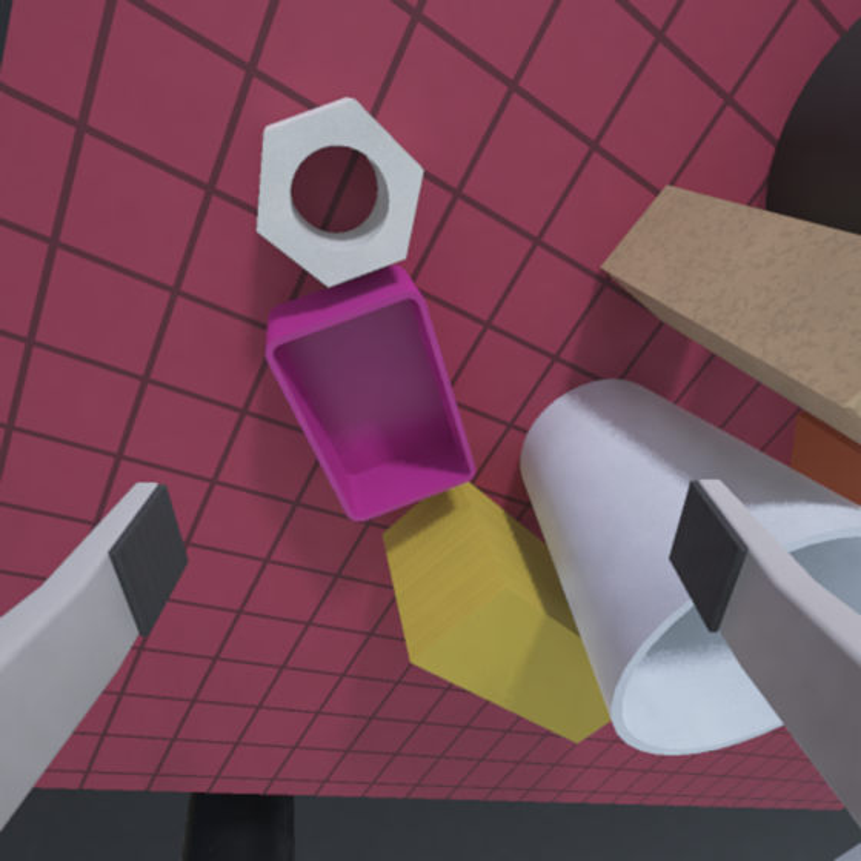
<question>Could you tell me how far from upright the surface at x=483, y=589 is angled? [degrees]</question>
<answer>0</answer>
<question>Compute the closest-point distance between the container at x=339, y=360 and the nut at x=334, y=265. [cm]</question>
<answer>0.6</answer>
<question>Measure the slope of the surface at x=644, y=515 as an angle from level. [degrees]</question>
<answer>82</answer>
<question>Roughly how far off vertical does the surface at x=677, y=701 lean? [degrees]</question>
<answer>8</answer>
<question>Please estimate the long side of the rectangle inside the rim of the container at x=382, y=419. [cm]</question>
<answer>6.7</answer>
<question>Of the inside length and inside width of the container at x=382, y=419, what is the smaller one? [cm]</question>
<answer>4.2</answer>
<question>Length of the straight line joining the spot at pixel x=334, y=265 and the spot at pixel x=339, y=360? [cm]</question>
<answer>4.0</answer>
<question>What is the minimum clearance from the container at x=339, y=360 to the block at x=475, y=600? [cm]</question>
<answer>1.5</answer>
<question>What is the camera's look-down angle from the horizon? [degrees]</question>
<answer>55</answer>
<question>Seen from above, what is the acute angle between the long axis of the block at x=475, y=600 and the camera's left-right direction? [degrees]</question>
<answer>48</answer>
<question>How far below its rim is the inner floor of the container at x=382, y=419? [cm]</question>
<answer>2.4</answer>
